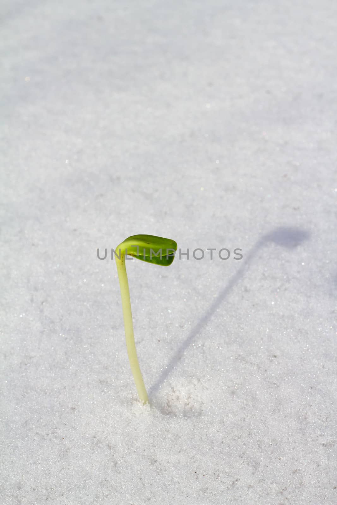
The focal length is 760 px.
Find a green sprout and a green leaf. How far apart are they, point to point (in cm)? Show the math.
Green sprout: pixel (151, 256), depth ≈ 26.1 cm
Green leaf: pixel (149, 249), depth ≈ 25.9 cm
Offset in the image plane ≈ 0.2 cm
Depth offset = 26.1 − 25.9 = 0.2 cm
Straight-line distance = √(offset in the image plane² + depth offset²) = √(0.2² + 0.2²) = 0.3 cm
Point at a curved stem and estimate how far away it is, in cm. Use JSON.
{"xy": [129, 328], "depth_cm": 29.1}
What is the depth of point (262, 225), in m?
0.401
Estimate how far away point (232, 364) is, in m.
0.338
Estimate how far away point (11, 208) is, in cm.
41.7
